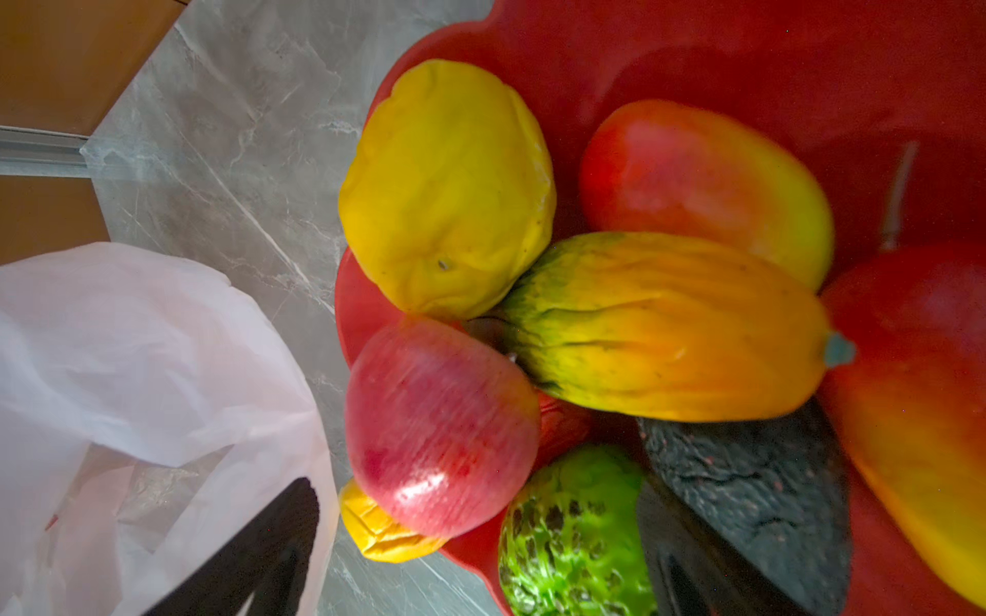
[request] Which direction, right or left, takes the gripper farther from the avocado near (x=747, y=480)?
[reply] left
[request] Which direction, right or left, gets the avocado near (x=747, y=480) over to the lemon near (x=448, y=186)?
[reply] left
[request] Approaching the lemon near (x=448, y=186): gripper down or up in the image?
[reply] up
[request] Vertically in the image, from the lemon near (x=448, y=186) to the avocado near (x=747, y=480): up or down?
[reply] down
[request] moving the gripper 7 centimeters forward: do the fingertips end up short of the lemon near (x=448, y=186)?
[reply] nope
